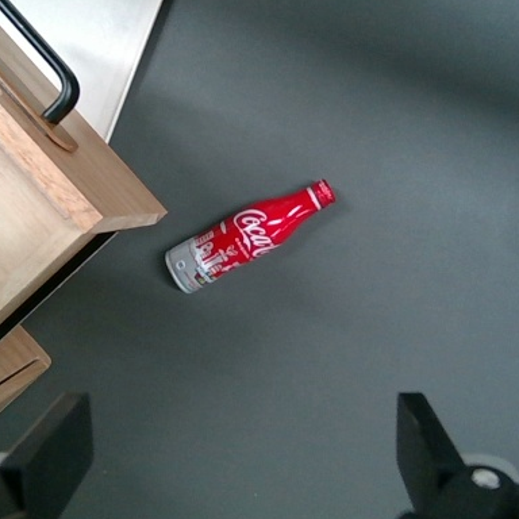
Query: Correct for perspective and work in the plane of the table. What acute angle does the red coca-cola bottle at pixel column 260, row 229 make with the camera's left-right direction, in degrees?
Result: 29
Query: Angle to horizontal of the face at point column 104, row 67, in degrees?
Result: 1
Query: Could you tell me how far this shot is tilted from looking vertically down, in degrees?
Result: 10
